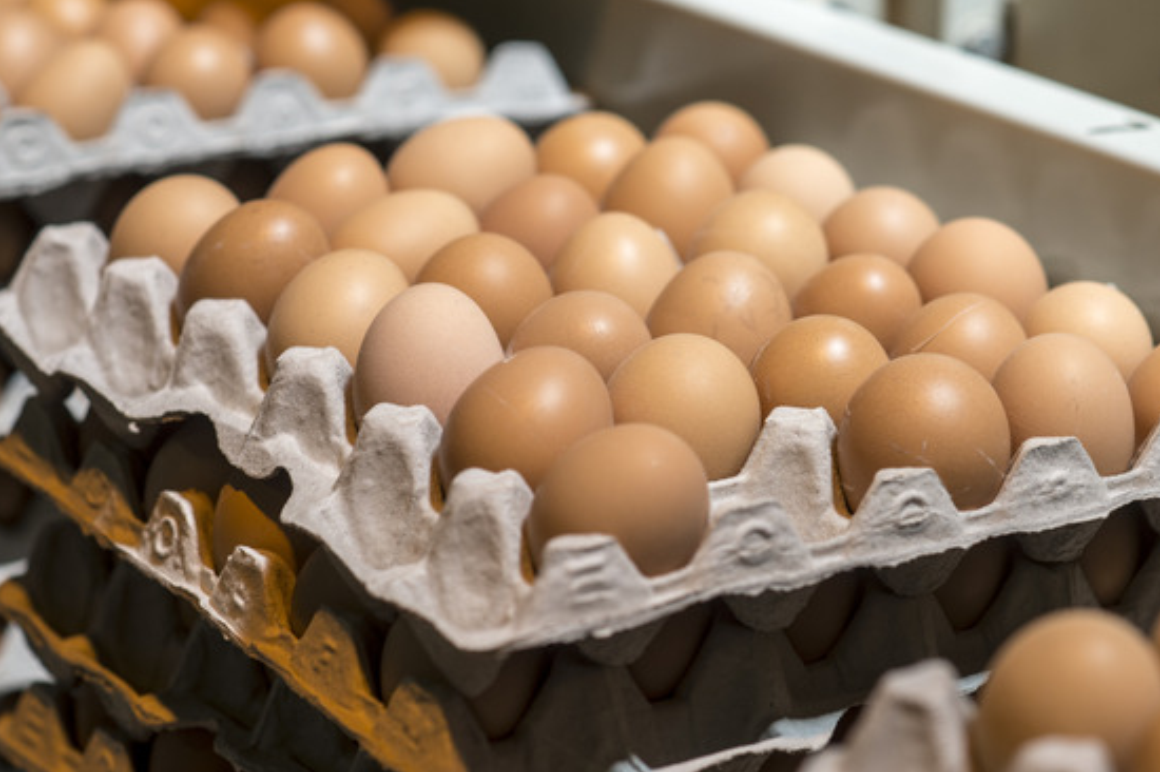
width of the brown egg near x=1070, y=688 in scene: 46 millimetres
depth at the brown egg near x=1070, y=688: 729 millimetres
